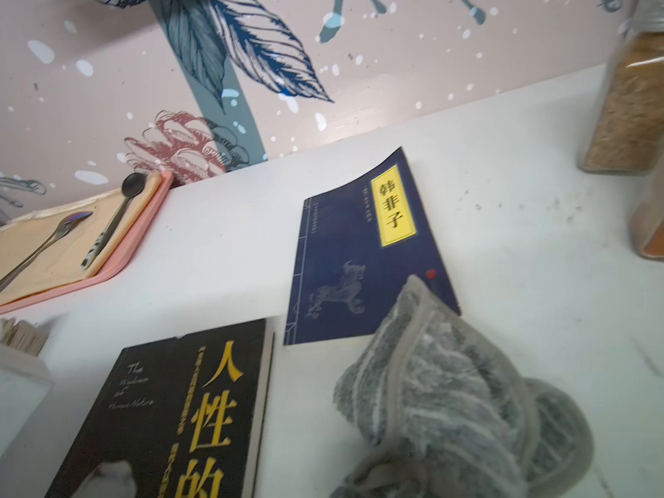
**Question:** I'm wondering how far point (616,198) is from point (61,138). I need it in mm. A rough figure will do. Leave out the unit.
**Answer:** 707

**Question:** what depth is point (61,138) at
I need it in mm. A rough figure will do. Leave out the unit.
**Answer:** 437

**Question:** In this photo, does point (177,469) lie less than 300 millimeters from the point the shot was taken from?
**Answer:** yep

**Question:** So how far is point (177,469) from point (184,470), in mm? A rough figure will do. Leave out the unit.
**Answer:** 5

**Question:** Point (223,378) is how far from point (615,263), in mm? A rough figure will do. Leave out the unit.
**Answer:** 250

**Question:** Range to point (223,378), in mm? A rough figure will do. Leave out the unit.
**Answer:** 185

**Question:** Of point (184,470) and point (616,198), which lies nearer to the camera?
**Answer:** point (184,470)

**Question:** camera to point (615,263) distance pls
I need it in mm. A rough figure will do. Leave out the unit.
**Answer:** 177

